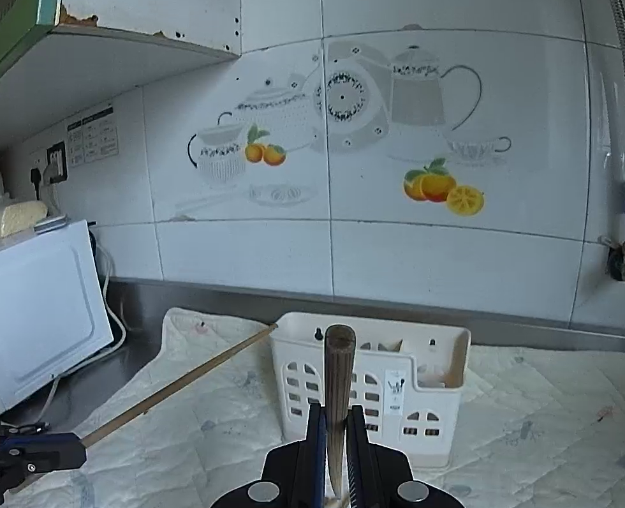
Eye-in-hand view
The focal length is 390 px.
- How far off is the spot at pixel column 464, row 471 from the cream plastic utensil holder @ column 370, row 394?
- 141 mm
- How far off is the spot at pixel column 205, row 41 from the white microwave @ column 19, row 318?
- 496 mm
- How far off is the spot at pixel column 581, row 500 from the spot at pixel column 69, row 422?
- 677 mm
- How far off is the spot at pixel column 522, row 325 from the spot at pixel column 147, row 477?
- 484 mm
